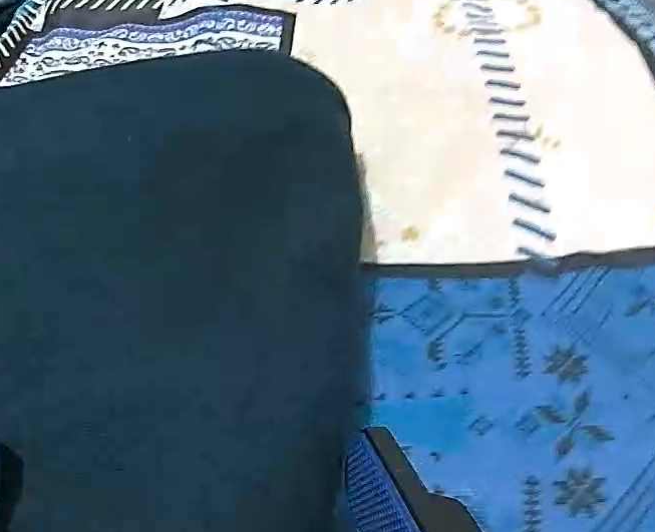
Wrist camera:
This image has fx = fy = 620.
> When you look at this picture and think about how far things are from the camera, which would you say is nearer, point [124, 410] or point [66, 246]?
point [124, 410]
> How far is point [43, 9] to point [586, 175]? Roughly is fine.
approx. 13 in
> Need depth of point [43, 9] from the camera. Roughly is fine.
approx. 14 in
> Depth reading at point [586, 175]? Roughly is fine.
approx. 8 in
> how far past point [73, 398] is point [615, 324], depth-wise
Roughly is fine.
approx. 2 in
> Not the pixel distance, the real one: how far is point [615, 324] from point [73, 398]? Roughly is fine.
approx. 6 in
